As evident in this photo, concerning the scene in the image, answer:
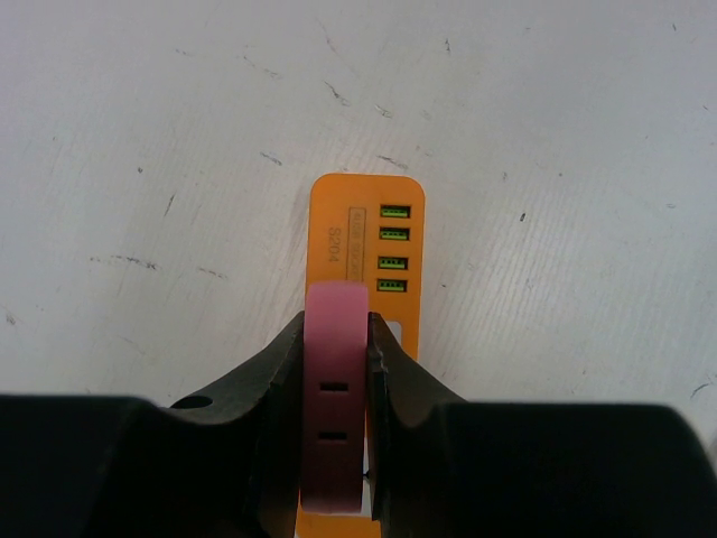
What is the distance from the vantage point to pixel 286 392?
8.2 cm

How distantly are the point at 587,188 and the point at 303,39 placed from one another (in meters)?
0.159

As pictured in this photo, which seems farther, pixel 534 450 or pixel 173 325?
pixel 173 325

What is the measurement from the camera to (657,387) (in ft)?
0.706

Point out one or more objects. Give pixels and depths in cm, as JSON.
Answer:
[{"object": "small usb strip", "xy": [370, 230], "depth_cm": 18.4}, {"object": "pink plug", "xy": [335, 404], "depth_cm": 11.8}]

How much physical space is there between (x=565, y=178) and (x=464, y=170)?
50 mm

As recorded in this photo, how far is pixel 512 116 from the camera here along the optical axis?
21.6cm

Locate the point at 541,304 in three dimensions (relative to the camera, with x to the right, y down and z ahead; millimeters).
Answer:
(90, 14, 215)

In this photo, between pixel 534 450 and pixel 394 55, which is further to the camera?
pixel 394 55

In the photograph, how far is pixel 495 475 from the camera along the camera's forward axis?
3.1 centimetres

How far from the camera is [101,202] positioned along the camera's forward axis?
0.705 ft

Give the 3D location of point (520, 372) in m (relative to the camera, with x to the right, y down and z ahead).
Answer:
(0.079, 0.048, 0.215)

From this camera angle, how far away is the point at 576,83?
0.216 metres

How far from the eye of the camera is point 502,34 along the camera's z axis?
21.6 centimetres

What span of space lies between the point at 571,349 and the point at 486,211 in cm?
8.0

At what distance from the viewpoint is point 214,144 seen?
215mm

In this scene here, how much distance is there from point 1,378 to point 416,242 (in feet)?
0.697
